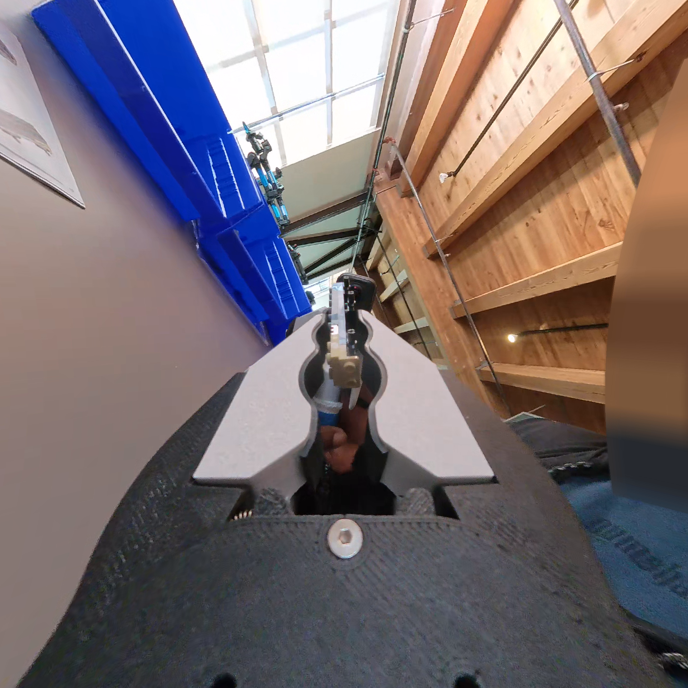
The depth of the small lego assembly near (344, 366) is 11.9 centimetres.
In this image, the depth of point (558, 269) is roughly 277.4 centimetres.
The camera depth at point (314, 373) is 10.2 centimetres.
Of point (20, 517) and point (281, 180), the one farther from the camera is point (281, 180).
The camera sees point (643, 12) at a depth of 156.2 centimetres.
The estimated depth of point (110, 205) from the camera is 22.0 centimetres.
The range from the camera to point (468, 396) is 8.4 centimetres.
